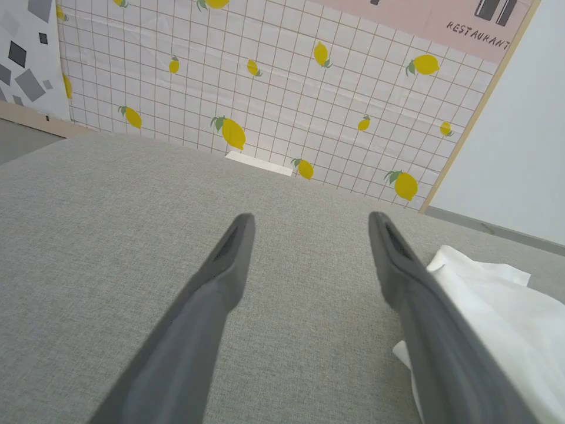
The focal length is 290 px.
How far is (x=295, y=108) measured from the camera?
85.3 cm

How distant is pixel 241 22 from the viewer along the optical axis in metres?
0.756

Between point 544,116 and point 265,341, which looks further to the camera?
point 544,116

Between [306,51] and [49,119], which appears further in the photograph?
[49,119]

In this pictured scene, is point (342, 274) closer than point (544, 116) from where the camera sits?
Yes

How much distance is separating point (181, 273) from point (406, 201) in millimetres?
868

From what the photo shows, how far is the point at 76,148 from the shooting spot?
0.382 metres

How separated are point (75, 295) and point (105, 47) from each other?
92.9 cm

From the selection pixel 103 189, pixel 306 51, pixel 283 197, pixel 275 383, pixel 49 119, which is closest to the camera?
pixel 275 383

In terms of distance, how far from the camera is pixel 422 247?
34.5cm

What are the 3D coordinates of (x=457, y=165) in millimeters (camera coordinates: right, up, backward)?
(663, 177, -1040)

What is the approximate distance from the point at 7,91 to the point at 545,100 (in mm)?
1829

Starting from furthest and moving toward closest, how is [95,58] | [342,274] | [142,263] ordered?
[95,58] > [342,274] > [142,263]

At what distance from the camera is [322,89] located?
0.813 meters

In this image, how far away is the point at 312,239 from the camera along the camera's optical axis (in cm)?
30.7

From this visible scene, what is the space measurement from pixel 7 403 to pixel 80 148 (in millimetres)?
321

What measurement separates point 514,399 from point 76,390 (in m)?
0.202

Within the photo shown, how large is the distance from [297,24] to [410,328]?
85.2cm

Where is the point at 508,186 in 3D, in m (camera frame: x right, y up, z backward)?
(0.880, 0.097, -1.045)

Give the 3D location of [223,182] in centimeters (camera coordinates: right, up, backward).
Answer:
(-7.5, 3.8, -36.8)

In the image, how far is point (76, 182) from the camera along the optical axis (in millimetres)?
312

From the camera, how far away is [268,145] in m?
0.930

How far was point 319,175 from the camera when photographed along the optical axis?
0.948 meters
